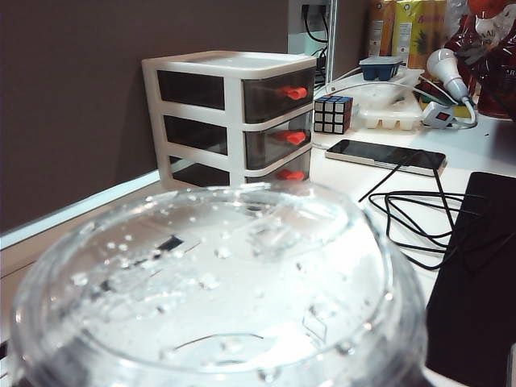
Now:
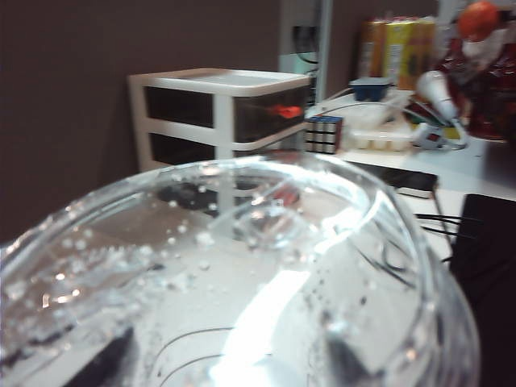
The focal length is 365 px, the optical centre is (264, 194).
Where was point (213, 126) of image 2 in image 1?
[223, 107]
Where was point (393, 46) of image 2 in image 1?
[403, 24]
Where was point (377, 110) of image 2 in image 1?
[387, 90]
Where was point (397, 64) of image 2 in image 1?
[408, 43]
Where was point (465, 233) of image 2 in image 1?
[469, 209]
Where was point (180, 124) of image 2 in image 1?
[192, 106]
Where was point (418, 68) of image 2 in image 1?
[429, 47]
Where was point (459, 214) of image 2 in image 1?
[464, 192]
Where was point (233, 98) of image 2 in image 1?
[242, 81]
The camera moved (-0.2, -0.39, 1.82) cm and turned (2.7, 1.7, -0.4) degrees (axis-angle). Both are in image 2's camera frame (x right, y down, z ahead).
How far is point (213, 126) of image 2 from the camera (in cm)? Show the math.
Same point in image 1: (223, 107)
Lens distortion: small
With the camera's turn undone = (223, 107) rotated by (-2.7, -1.7, 0.4) degrees = (213, 124)
Disparity in y = 124 - 126 = -2 px, too small to triangulate
Estimated depth ≈ 35.1 cm
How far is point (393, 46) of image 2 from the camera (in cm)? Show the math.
Same point in image 1: (403, 24)
Lens distortion: small
With the camera's turn undone = (403, 24) rotated by (-2.7, -1.7, 0.4) degrees = (389, 47)
Disparity in x = 389 - 393 = -4 px, too small to triangulate
Estimated depth ≈ 82.2 cm
